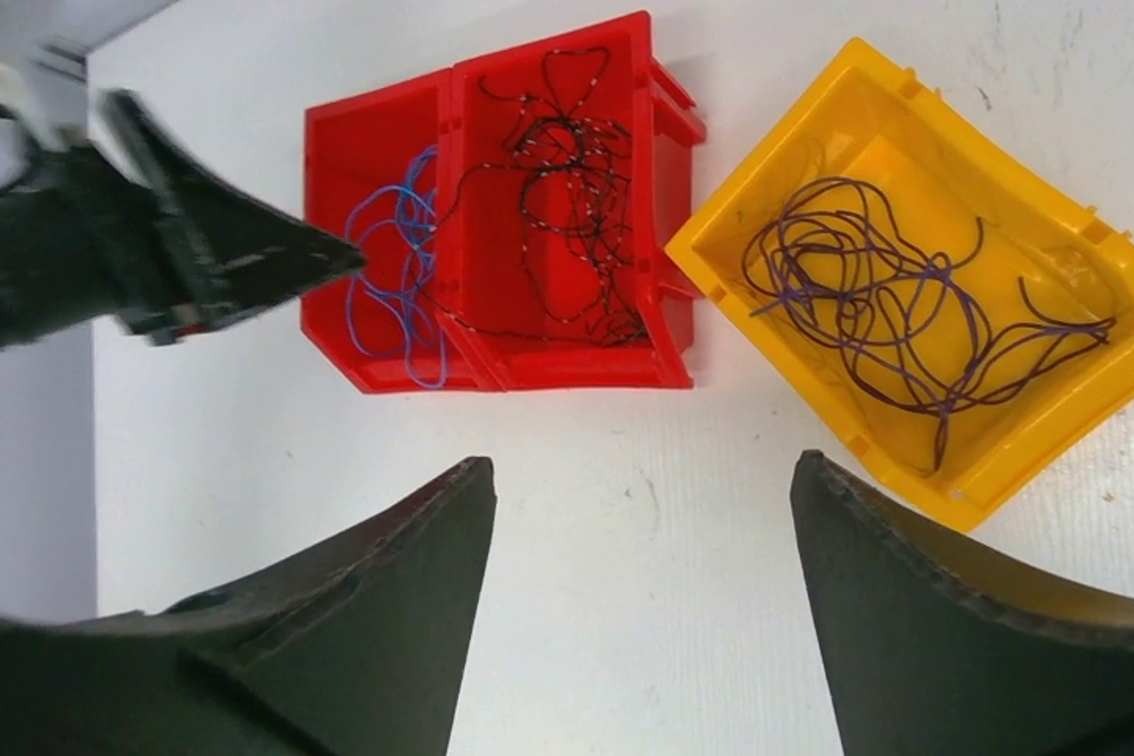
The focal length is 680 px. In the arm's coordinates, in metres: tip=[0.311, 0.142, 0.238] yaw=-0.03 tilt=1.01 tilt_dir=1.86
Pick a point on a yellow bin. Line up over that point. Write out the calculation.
Yellow bin: pixel (871, 129)
Spot straight below the gripper: (837, 431)
Error right in the picture ≈ 0.023 m
Error up in the picture ≈ 0.148 m
Picture right, in the arm's axes = (cos(yaw), sin(yaw)) = (cos(-0.03), sin(-0.03)) = (1.000, -0.030)
Picture up, in the arm's axes = (-sin(yaw), cos(yaw)) = (0.030, 1.000)
Move = error right × picture right + error up × picture up = 0.023 × (1.000, -0.030) + 0.148 × (0.030, 1.000) = (0.027, 0.147) m
Target = tip + move = (0.311, 0.142) + (0.027, 0.147) = (0.338, 0.289) m
Length of the move = √(0.027² + 0.147²) = 0.149 m
Lined up before the move (within 0.02 m)? 0.149 ≥ 0.02, so no
